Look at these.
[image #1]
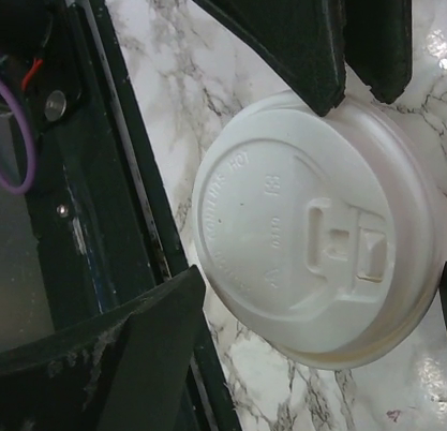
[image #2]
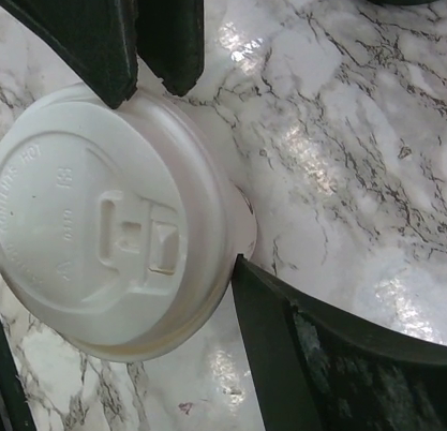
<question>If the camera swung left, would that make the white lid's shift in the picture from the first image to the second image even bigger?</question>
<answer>no</answer>
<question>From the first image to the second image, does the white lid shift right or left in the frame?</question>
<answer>left</answer>
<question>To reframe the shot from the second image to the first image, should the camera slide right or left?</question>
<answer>left</answer>
